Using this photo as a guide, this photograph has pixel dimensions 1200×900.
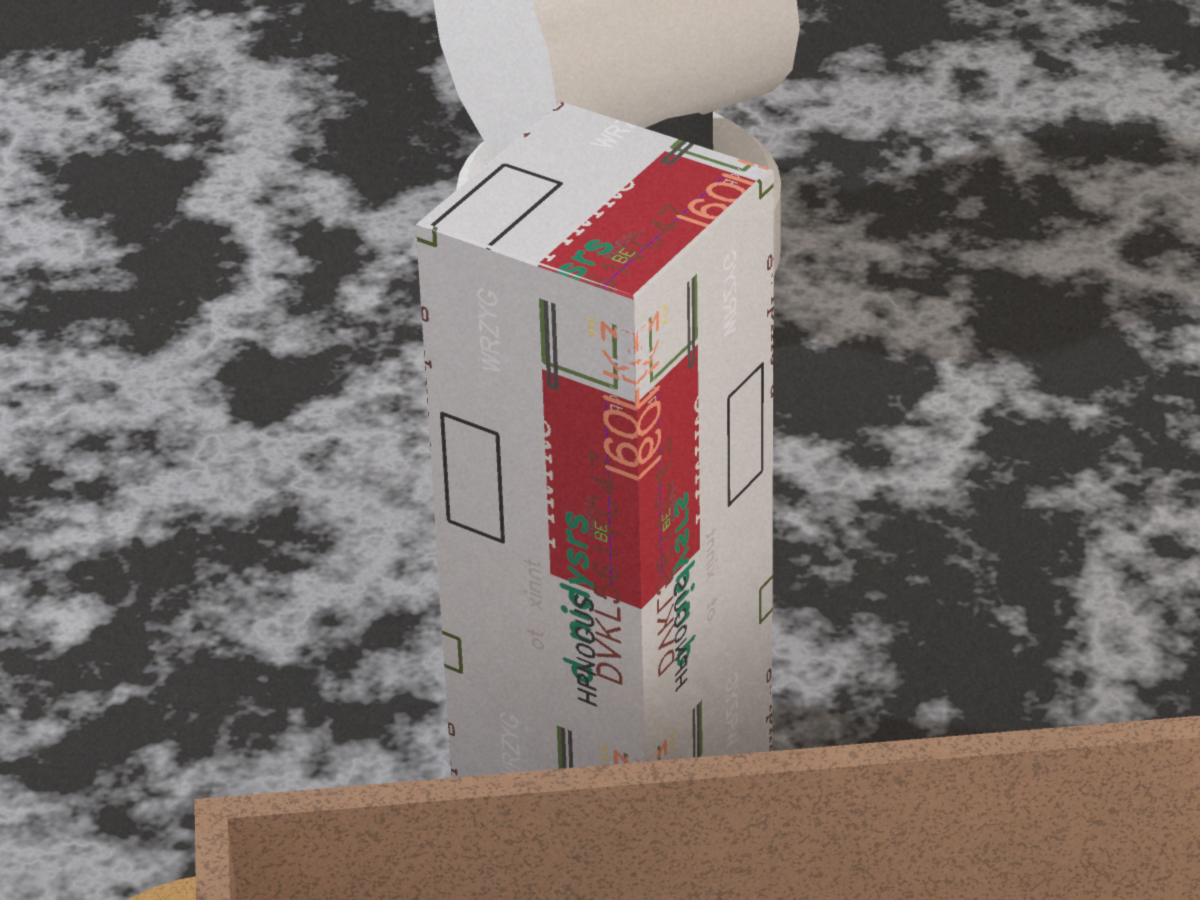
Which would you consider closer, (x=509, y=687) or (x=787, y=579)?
(x=509, y=687)

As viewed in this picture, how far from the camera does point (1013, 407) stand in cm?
127.9

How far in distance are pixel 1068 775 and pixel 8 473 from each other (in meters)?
0.44

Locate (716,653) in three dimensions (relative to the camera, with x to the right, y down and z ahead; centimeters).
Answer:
(3.3, 5.8, 108.8)

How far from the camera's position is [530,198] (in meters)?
1.01

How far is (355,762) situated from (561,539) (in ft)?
0.47

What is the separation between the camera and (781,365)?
130.1 cm

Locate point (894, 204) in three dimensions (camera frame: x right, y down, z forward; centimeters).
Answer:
(10.6, -8.8, 137.7)

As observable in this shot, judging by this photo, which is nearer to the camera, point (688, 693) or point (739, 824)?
point (739, 824)

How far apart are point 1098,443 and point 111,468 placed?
0.33m

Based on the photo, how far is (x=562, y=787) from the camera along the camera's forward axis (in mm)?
957

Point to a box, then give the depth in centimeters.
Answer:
[602, 448], 101.0 centimeters

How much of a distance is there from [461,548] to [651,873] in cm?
12.9

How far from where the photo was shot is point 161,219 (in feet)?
4.53

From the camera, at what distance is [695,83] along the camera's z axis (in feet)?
4.18

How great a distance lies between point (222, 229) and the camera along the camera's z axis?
1.38 metres

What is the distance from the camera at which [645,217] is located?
1002 millimetres

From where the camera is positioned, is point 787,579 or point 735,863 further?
point 787,579
